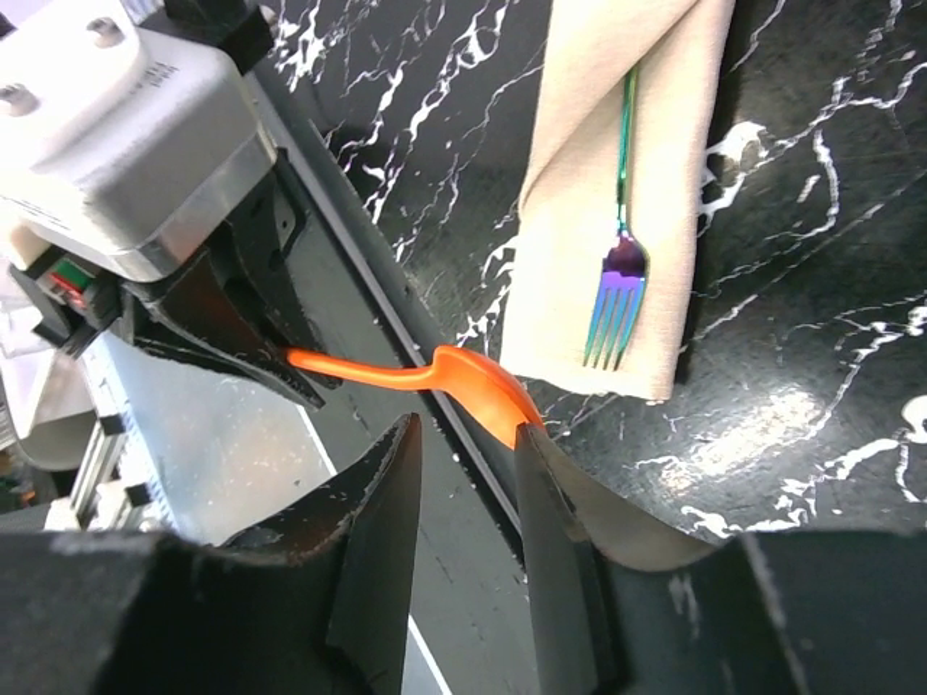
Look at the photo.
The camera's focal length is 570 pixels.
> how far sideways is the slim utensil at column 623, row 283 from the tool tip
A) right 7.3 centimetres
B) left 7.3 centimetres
A
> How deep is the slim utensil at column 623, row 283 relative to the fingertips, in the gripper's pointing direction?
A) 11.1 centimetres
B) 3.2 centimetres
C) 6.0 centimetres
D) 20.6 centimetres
A
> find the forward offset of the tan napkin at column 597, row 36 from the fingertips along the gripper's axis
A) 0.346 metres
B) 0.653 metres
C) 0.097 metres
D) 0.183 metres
D
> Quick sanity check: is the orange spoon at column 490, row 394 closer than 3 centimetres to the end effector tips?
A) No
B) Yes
B
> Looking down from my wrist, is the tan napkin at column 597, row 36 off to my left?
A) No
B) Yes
A
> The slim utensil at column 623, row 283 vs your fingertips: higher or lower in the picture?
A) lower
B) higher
B
